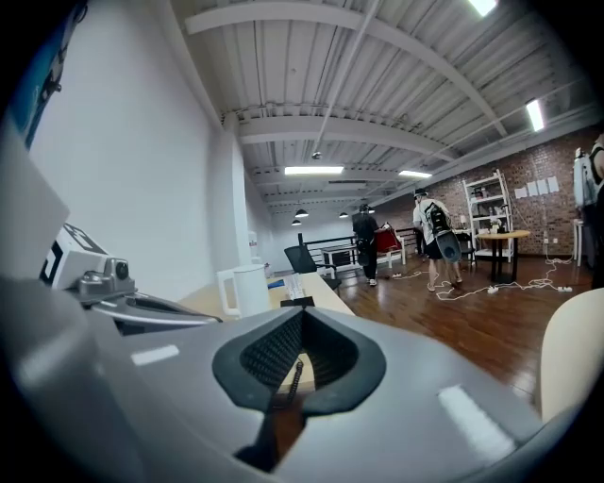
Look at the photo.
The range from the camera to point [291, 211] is 493.7 centimetres.
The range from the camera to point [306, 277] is 108.7 centimetres.
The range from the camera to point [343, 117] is 190.8 centimetres.
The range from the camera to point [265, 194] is 468.7 centimetres.
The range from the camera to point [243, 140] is 176.6 centimetres.
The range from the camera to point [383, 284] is 249.1 centimetres.
